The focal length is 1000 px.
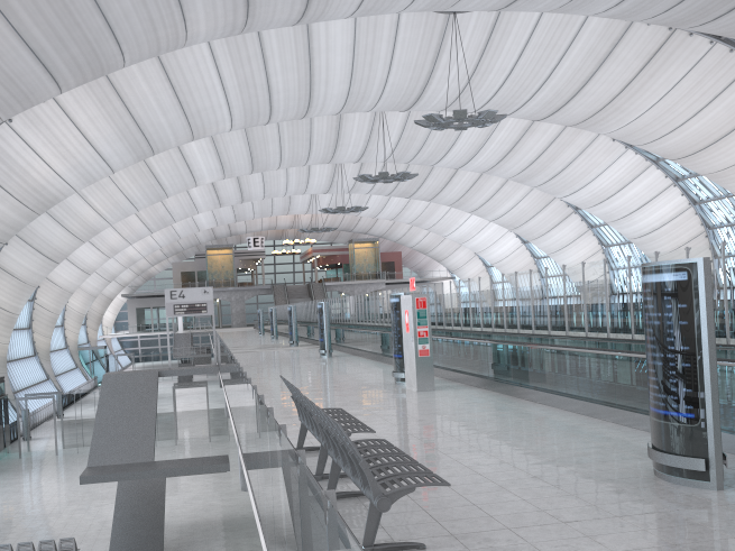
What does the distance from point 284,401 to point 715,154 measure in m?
40.6

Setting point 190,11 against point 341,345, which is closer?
point 190,11

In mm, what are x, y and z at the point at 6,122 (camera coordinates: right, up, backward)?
(-14841, 6270, -41951)

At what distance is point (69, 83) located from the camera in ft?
104

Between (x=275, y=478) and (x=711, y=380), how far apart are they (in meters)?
3.99

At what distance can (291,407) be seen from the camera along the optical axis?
16.9m

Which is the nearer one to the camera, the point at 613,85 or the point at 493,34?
the point at 493,34

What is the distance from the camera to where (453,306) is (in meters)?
26.7

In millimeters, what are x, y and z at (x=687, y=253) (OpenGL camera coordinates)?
(4414, 311, -13537)

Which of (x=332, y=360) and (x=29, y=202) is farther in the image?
(x=29, y=202)

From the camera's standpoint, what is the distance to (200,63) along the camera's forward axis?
43540 mm

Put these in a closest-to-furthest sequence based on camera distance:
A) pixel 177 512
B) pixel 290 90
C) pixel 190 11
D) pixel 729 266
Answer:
1. pixel 729 266
2. pixel 190 11
3. pixel 177 512
4. pixel 290 90

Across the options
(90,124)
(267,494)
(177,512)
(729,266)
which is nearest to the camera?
(267,494)

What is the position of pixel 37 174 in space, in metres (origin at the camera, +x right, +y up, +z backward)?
(-14.64, 4.48, -45.20)

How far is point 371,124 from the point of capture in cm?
6421

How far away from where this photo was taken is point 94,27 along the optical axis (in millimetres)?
28636

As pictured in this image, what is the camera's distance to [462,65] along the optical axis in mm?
47252

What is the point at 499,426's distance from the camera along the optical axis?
41.5 feet

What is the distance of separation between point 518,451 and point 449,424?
2.76 meters

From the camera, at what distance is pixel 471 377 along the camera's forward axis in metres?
19.0

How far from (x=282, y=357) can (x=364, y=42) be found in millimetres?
16333

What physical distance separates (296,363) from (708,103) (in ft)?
93.6

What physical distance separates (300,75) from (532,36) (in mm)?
10808
